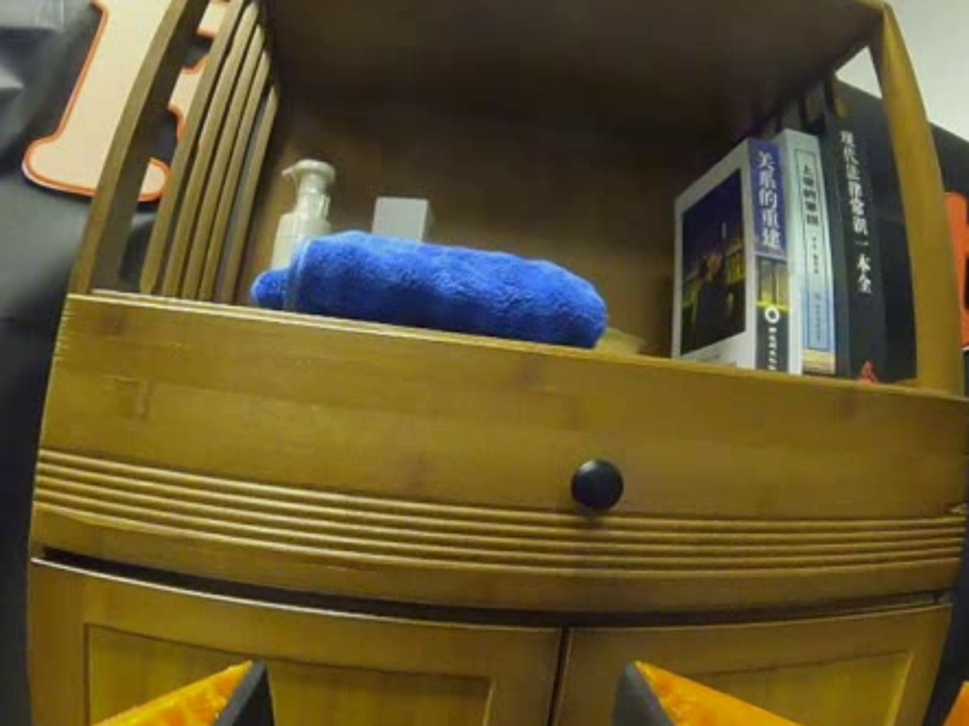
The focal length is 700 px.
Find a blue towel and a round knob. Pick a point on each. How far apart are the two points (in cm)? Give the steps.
Blue towel: at (368, 280), depth ≈ 35.8 cm
Round knob: at (591, 482), depth ≈ 30.9 cm
Gap across the image ≈ 15.2 cm
Depth gap = 35.8 − 30.9 = 4.9 cm
Total distance = √(gap across the image² + depth gap²) = √(15.2² + 4.9²) = 16.0 cm
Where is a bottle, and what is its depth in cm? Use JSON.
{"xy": [309, 219], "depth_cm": 58.5}
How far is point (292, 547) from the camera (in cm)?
29.9
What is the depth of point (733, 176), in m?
0.56
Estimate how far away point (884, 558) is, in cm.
32.1
